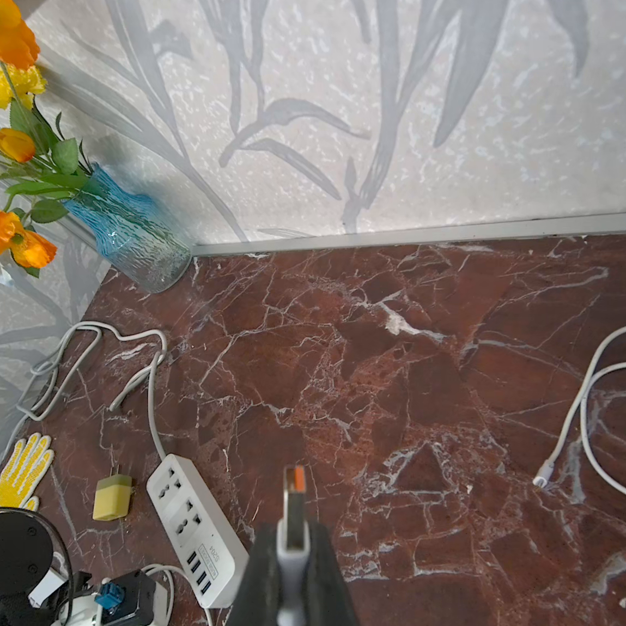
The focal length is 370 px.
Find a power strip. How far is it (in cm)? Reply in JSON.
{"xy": [208, 548], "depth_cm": 36.0}
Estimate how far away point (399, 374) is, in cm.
37.7
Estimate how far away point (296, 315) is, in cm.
48.2
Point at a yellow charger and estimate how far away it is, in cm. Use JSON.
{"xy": [114, 491], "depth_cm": 46.7}
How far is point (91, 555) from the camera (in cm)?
47.3
